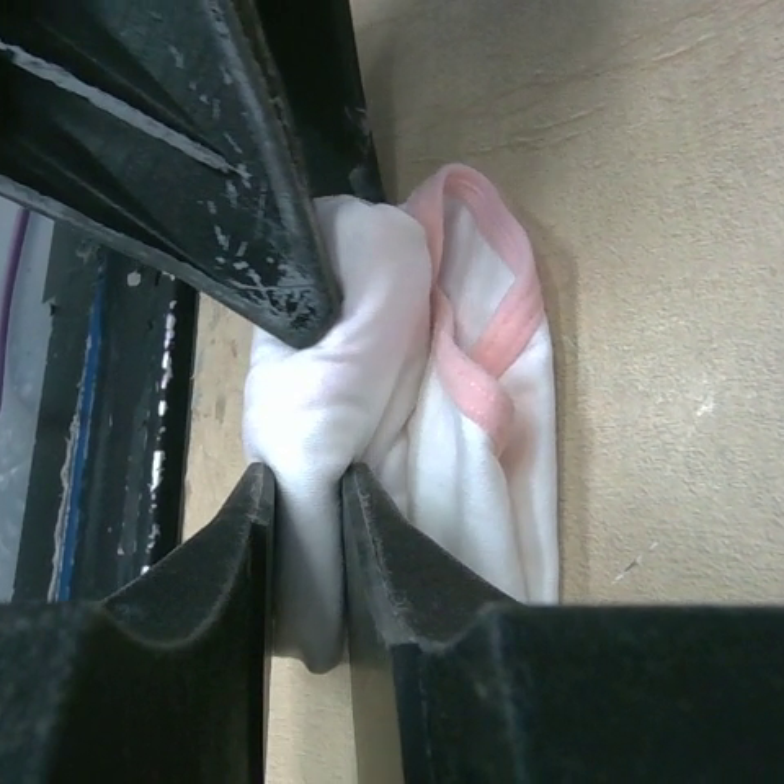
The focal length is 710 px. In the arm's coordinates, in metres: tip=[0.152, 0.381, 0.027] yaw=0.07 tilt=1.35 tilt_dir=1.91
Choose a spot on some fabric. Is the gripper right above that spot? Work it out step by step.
Fabric: at (415, 396)
Spot straight below the gripper: (381, 489)
Gap right in the picture ~ 0.020 m
Gap up in the picture ~ 0.015 m
Picture right, in the arm's axes = (cos(yaw), sin(yaw)) = (cos(0.07), sin(0.07)) = (0.998, 0.070)
Picture up, in the arm's axes = (-sin(yaw), cos(yaw)) = (-0.070, 0.998)
Move = gap right * picture right + gap up * picture up = 0.020 * (0.998, 0.070) + 0.015 * (-0.070, 0.998) = (0.019, 0.016) m
New position = tip + move = (0.152, 0.381) + (0.019, 0.016) = (0.171, 0.397) m
Distance to move = sqrt(0.019**2 + 0.016**2) = 0.025 m
Lined up (within 0.02 m)? 0.025 >= 0.02, so no
